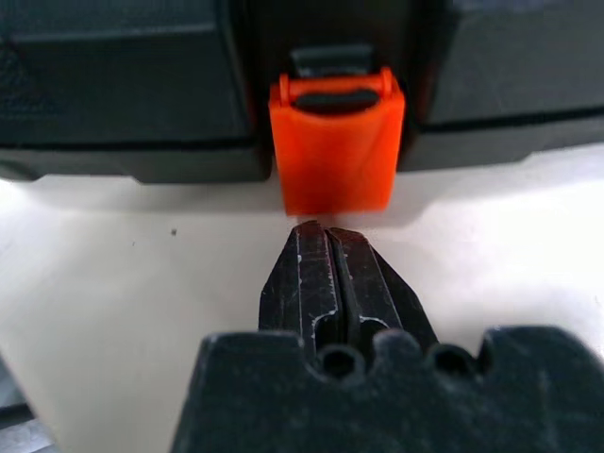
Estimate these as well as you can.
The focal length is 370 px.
Next, the distance between the surface at (463, 285) and the orange latch at (337, 152).
4.9 cm
If you measured straight from the surface at (88, 268) to the surface at (341, 102) with a ruler, what would you get?
8.8 cm
Tell me by how much the surface at (411, 249) is farther from the camera than the orange latch at (337, 152).
2.2 cm
For this image, determine the depth of the surface at (463, 285).
9.4 cm
Tell me whether the surface at (88, 268) is closer to the camera than the surface at (527, 75).
no
What's the depth to the surface at (175, 176)?
9.9 cm
